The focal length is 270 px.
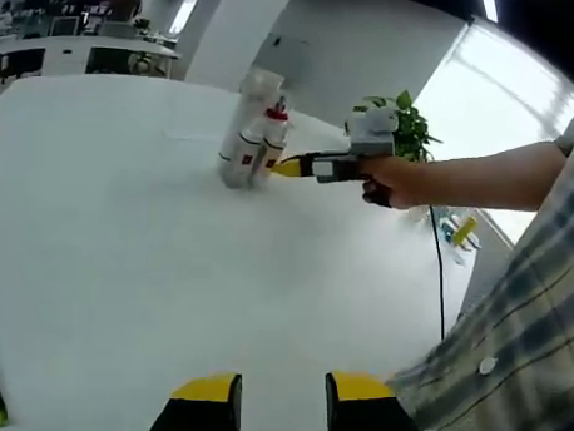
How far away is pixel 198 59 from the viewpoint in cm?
224.4

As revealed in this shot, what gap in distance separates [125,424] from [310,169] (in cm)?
37.4

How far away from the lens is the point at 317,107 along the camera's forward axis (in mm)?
2863

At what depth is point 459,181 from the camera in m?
0.29

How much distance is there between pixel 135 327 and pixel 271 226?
0.24m

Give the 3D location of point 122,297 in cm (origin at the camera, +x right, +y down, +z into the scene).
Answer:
(-14.0, 6.5, 18.4)

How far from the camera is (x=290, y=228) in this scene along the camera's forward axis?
1.276ft

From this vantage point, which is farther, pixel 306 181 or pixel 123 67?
pixel 123 67

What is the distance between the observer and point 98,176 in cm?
28.5

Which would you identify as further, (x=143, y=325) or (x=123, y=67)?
(x=123, y=67)

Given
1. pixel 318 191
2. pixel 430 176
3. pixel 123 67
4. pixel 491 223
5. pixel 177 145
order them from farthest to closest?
pixel 123 67 → pixel 491 223 → pixel 318 191 → pixel 177 145 → pixel 430 176

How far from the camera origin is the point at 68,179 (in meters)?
0.25

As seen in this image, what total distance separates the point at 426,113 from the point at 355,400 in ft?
8.76

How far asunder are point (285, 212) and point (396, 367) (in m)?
0.28

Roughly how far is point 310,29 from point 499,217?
9.680ft

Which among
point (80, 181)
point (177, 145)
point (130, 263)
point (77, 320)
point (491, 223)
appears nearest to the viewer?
point (77, 320)

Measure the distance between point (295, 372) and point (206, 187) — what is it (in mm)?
280

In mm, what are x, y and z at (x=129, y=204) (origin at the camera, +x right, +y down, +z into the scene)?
(-185, -18, 274)

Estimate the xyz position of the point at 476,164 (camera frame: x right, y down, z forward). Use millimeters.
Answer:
(250, -77, 281)

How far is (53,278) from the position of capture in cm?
15.7

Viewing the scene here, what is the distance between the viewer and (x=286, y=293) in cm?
28.1

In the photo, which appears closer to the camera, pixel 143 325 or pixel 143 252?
pixel 143 325

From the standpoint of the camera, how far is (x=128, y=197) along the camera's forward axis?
0.930 feet
